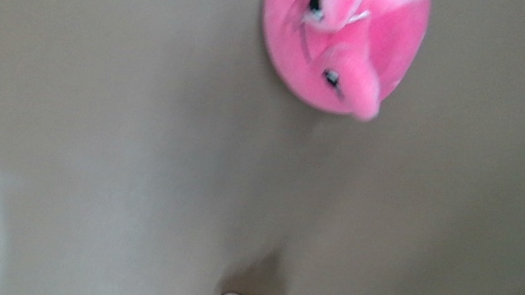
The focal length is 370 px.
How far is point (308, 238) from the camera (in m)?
0.594
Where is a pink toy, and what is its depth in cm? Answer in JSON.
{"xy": [347, 10], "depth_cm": 26.1}
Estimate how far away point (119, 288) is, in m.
0.662
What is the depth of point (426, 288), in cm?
64.1
